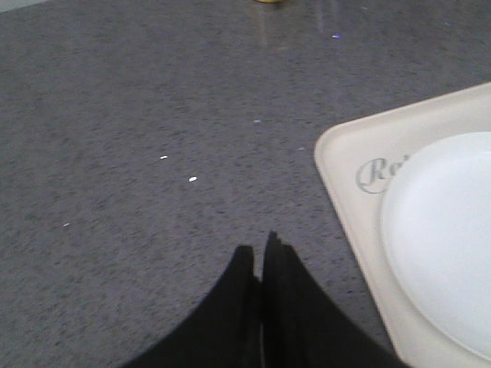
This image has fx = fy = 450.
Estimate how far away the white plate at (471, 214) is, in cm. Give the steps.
True span ~ 17.0 cm
Opposite edges: (470, 133), (470, 349)
Span in pixels = 349 - 133 = 216 px
Distance = focal length * true span / span in pixels = 450 * 17.0 / 216 = 35.4 cm
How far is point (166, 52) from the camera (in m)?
0.496
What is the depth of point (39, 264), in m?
0.370
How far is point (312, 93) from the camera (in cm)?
44.6
